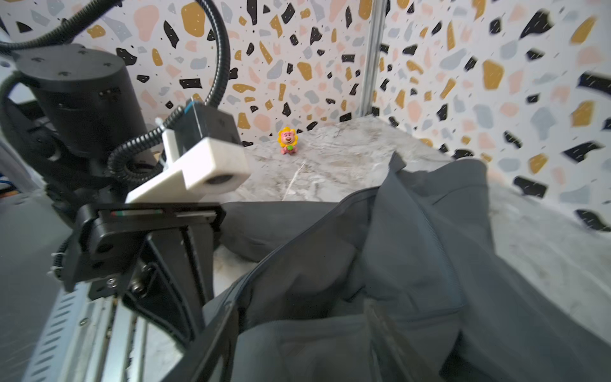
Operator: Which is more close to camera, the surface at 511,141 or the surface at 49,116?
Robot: The surface at 49,116.
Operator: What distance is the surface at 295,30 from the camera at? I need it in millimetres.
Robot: 620 mm.
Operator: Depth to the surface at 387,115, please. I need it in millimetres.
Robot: 771 mm.
